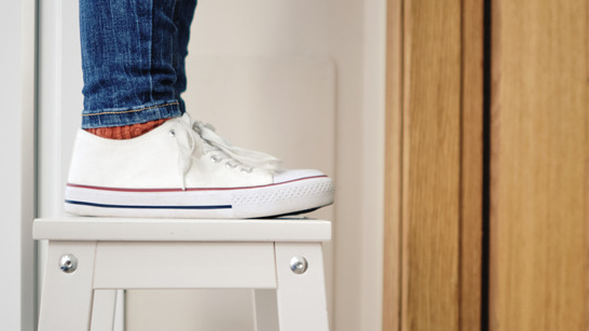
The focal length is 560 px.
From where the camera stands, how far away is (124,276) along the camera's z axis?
47 cm

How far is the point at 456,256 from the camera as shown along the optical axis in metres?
0.80

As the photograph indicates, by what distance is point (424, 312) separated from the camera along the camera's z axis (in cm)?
80

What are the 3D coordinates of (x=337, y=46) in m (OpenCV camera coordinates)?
(0.07, -0.19, 0.91)

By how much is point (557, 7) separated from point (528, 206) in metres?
0.28

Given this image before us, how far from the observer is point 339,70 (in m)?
0.91

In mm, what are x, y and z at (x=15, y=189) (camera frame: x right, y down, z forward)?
(-441, 38, 892)

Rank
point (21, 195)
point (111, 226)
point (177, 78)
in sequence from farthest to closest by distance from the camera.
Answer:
point (21, 195) → point (177, 78) → point (111, 226)

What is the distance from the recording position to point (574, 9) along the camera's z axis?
2.51ft

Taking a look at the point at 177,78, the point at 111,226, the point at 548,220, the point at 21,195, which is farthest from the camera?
the point at 21,195

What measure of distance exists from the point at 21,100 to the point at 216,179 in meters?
0.53

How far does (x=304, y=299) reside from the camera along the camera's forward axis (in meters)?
0.47

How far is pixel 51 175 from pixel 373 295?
556mm

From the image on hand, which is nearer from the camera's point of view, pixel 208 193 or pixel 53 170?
pixel 208 193

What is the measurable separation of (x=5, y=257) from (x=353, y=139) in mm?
585

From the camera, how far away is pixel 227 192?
0.51 m

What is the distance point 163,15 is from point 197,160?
0.45 feet

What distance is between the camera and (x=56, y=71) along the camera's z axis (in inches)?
35.3

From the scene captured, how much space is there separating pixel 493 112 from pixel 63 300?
607 mm

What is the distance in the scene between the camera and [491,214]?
795 mm

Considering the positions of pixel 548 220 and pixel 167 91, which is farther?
pixel 548 220

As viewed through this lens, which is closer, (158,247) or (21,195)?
(158,247)

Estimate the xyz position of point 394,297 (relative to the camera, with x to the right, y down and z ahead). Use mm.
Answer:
(150, 198, 826)
